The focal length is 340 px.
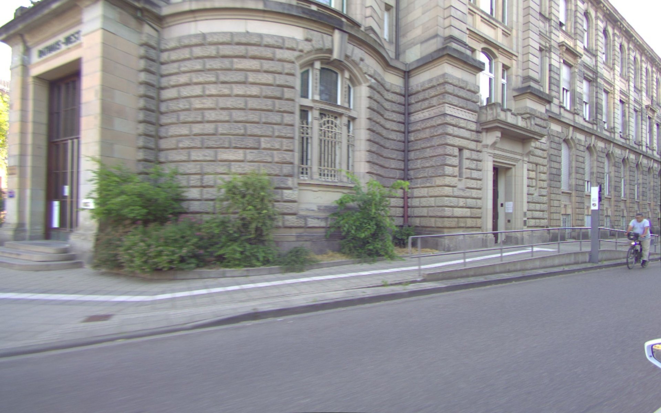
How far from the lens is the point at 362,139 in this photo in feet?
36.5

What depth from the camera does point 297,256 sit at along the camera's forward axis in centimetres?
832

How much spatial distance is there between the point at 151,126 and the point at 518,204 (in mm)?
14100

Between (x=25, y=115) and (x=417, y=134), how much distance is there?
13093 mm

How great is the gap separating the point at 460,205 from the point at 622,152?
2301cm

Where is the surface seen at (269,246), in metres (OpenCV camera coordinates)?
(-1.60, 0.91, 8.45)

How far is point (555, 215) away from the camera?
19.3m

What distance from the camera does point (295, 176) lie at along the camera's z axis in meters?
9.77

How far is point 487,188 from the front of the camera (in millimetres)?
12929

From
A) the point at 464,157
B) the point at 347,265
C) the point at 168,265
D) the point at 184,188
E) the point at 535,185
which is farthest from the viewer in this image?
the point at 535,185

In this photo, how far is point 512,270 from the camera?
8.85 meters

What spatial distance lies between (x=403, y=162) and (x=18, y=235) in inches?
512

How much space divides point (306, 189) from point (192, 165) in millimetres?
3221

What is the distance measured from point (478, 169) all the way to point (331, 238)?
6.57 meters

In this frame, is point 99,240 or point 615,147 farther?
point 615,147

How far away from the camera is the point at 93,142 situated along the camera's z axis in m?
8.58

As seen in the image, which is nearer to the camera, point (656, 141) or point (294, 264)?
point (294, 264)

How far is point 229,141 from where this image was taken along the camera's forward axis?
30.5 feet

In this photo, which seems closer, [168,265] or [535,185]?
[168,265]

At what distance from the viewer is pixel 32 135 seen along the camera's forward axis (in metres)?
10.8

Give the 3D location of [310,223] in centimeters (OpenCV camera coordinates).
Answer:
(-66, 40, 968)

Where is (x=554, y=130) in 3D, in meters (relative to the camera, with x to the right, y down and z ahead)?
(12.63, -4.32, 19.31)

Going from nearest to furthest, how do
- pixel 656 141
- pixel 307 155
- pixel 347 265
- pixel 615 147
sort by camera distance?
pixel 347 265, pixel 307 155, pixel 615 147, pixel 656 141
